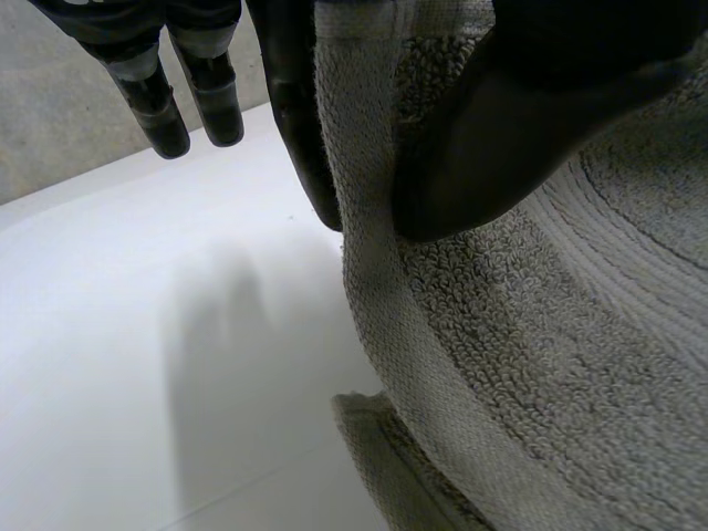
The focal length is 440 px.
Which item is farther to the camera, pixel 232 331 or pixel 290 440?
pixel 232 331

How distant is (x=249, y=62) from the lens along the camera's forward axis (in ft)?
1.891

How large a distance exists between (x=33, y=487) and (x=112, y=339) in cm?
7.7

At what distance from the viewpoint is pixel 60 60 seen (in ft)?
1.625

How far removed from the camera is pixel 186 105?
56.7 cm

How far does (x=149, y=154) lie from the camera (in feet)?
1.781

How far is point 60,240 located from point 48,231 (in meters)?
0.030

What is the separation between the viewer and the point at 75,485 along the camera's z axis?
157mm

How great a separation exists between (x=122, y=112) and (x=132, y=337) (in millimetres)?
437

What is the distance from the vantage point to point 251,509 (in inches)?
5.26

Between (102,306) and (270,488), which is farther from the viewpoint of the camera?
(102,306)

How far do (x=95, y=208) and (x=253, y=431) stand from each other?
323 mm

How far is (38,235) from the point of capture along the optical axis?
0.366 m

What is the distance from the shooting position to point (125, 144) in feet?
1.836

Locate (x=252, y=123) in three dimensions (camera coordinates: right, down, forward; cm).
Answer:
(-12.7, -18.2, 53.9)

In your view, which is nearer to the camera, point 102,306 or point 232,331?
point 232,331

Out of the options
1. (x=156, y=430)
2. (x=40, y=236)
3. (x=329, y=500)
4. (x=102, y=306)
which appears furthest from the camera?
(x=40, y=236)

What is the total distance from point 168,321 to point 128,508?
0.320ft

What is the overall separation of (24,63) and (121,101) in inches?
3.85

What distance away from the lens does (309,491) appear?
133mm

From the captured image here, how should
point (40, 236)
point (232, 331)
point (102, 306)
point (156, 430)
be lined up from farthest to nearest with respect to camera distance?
point (40, 236)
point (102, 306)
point (232, 331)
point (156, 430)

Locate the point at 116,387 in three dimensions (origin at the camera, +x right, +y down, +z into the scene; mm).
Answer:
(-107, 53, 193)

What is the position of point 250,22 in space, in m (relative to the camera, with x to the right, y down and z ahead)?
(-0.134, -0.316, 0.552)
